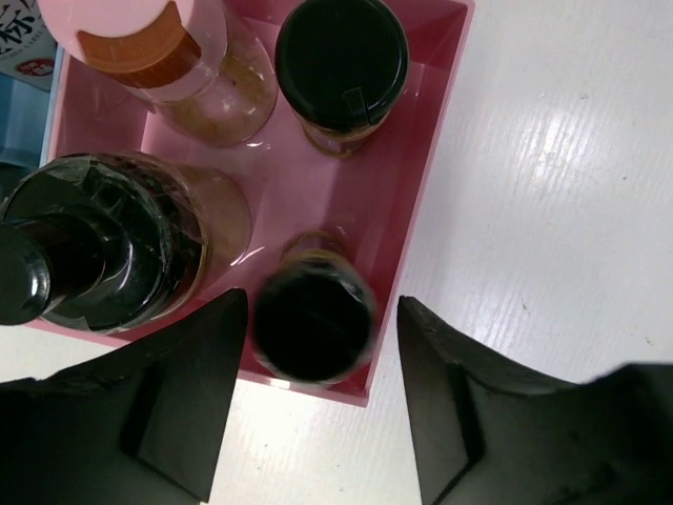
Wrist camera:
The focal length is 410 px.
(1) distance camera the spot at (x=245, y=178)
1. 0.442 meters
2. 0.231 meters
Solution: 2
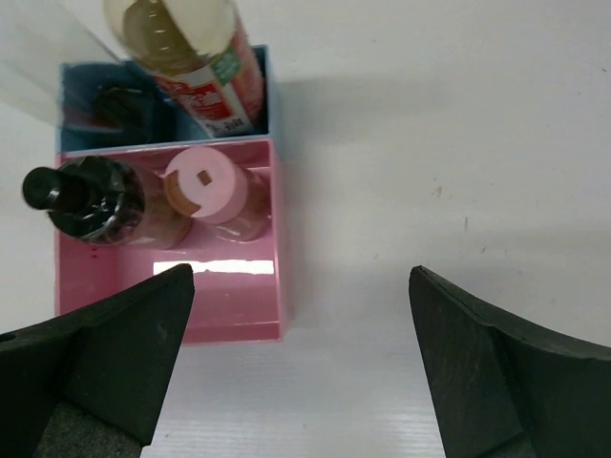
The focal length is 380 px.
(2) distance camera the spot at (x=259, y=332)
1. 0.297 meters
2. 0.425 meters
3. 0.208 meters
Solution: 1
